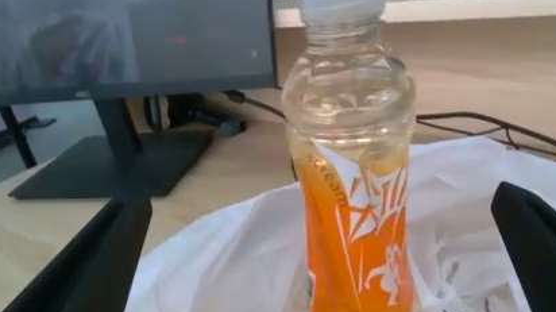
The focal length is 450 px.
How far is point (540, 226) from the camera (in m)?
0.10
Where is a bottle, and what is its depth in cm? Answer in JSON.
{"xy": [350, 85], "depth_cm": 20.1}
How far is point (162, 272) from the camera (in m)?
0.27
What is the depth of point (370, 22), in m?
0.20
